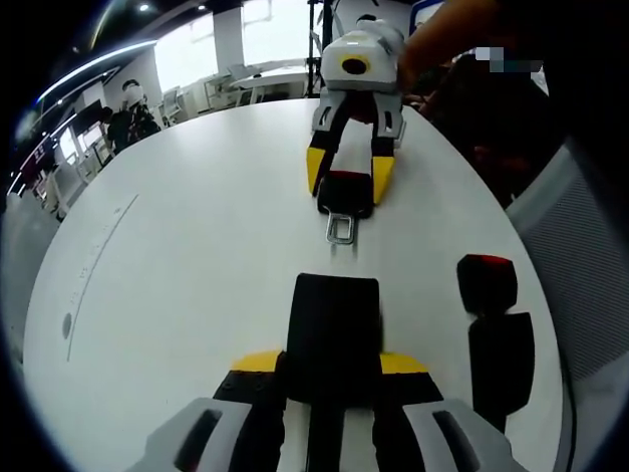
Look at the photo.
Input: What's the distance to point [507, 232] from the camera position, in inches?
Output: 7.1 in
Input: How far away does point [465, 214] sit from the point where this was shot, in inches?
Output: 7.9 in
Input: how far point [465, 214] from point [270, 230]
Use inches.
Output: 8.6 in
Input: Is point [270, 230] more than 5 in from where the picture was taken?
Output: yes
